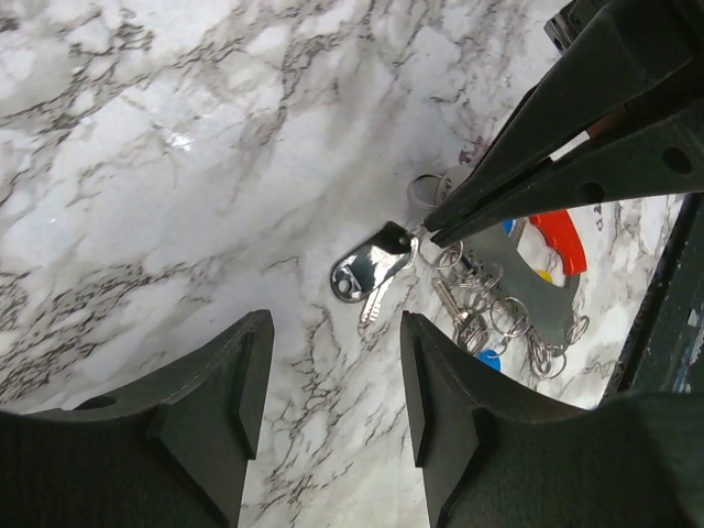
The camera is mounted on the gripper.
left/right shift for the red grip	Right 139 mm.
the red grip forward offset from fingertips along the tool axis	122 mm.
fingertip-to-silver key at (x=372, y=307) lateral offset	Right 15 mm.
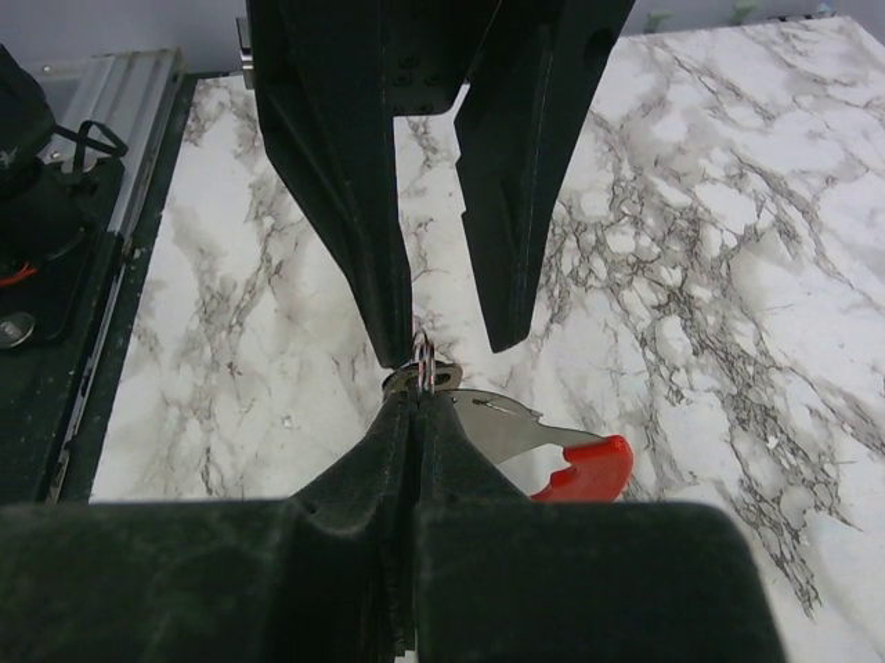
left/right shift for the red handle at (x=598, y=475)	Right 59 mm.
